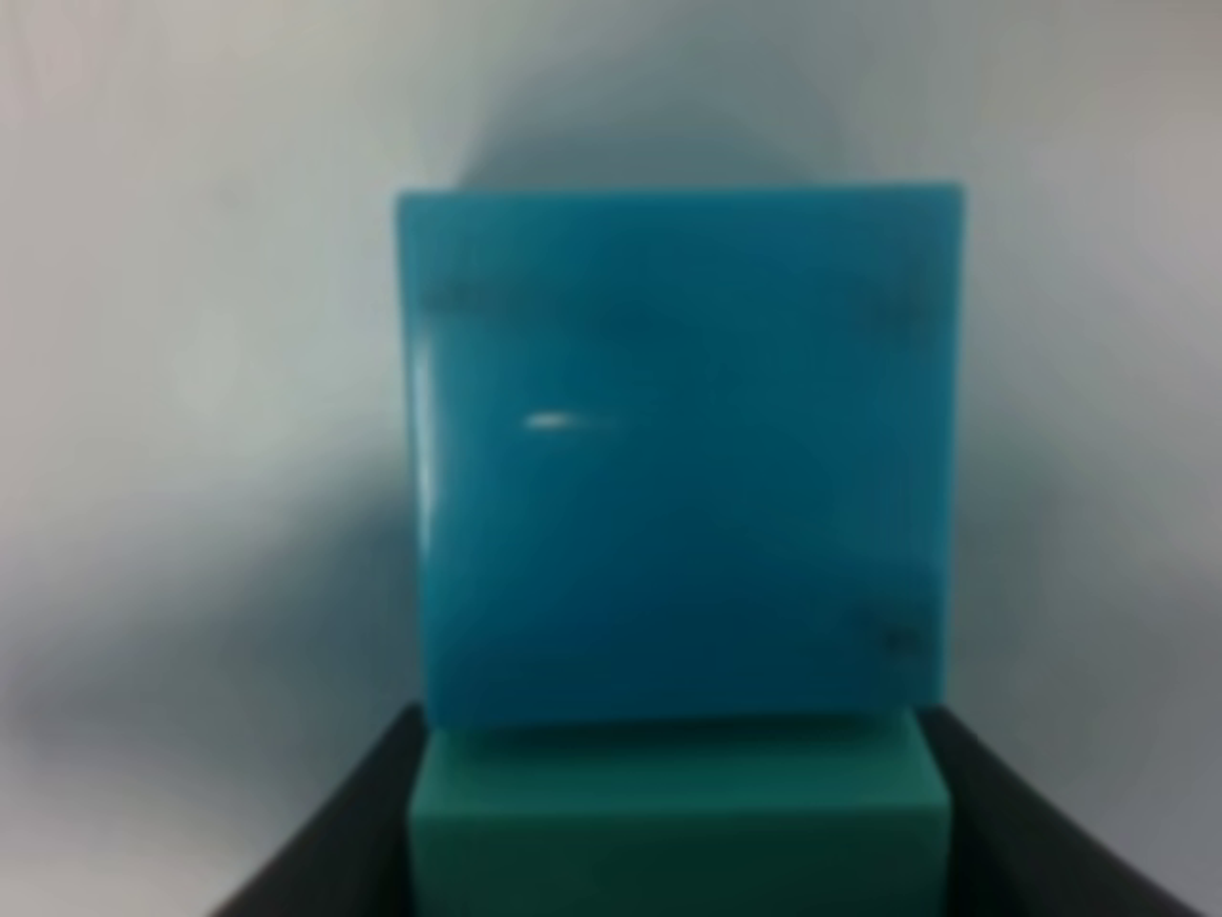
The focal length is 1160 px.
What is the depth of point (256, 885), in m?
0.096
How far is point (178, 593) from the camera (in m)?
0.125
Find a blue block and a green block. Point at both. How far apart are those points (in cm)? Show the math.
Blue block: pixel (678, 449), depth ≈ 8.5 cm
Green block: pixel (678, 822), depth ≈ 8.5 cm
Difference across the image ≈ 2.7 cm
Depth difference = 8.5 - 8.5 = 0.0 cm
Total distance = √(difference across the image² + depth difference²) = √(2.7² + 0.0²) = 2.7 cm
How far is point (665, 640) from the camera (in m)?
0.088
